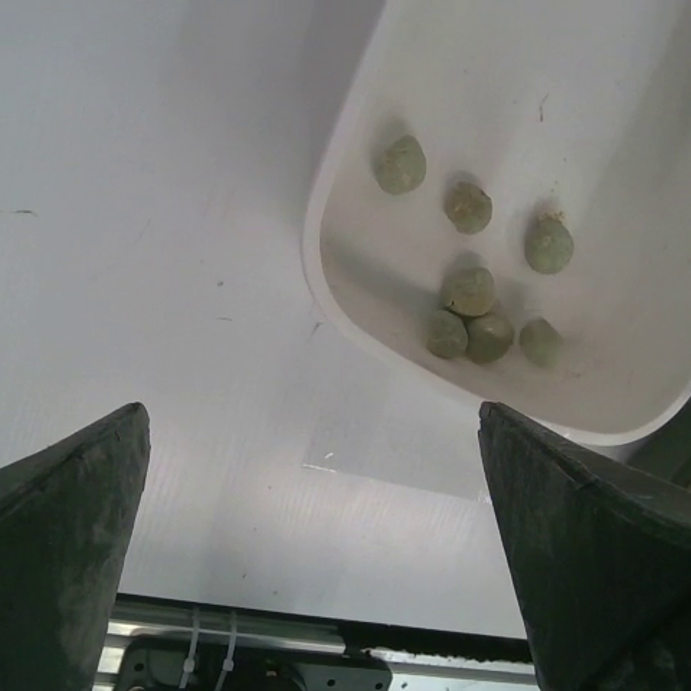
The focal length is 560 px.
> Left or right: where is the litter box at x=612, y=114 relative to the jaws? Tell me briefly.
Right for the litter box.
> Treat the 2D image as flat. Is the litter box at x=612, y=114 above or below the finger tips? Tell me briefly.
In the 2D image, the litter box at x=612, y=114 is above the finger tips.
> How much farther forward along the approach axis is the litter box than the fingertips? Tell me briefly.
278 millimetres ahead.
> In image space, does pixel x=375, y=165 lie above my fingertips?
Yes.
